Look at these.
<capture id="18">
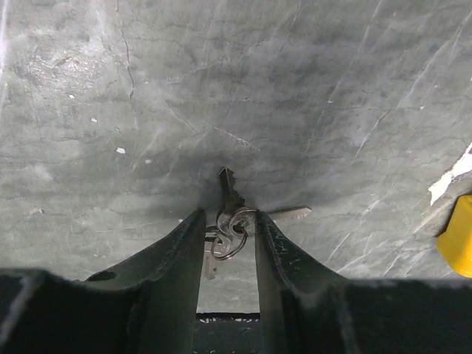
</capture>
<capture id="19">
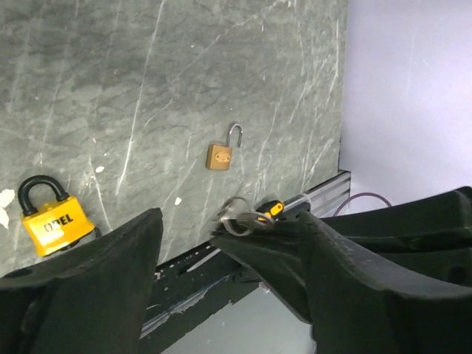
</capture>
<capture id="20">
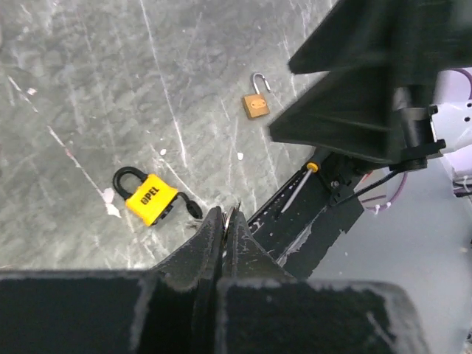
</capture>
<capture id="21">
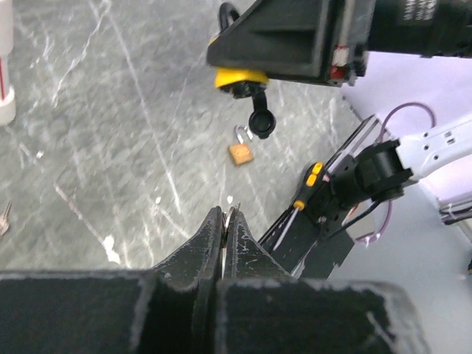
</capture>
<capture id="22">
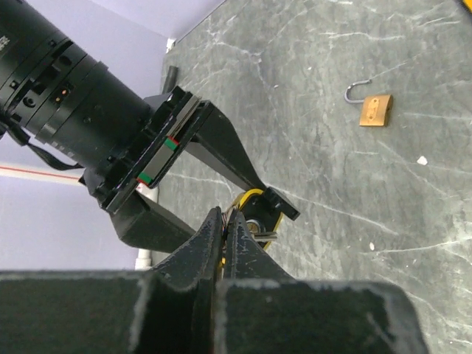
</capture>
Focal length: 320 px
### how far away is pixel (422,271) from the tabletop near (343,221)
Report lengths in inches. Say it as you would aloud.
four inches

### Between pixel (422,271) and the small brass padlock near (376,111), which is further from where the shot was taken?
the small brass padlock near (376,111)

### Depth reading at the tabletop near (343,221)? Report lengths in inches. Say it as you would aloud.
fifteen inches

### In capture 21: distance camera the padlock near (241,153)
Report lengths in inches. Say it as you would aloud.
twenty inches

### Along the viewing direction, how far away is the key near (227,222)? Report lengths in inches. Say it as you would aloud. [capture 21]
five inches

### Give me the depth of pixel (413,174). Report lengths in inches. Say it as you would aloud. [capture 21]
eighteen inches

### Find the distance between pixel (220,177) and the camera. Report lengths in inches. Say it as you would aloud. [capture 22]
twenty-three inches

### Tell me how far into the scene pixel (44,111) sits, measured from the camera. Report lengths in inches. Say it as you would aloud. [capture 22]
seven inches

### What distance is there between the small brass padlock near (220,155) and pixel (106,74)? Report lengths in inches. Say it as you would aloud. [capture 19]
seven inches

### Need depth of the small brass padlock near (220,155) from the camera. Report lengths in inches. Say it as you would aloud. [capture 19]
sixteen inches

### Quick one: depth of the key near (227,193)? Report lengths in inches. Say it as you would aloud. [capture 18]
six inches

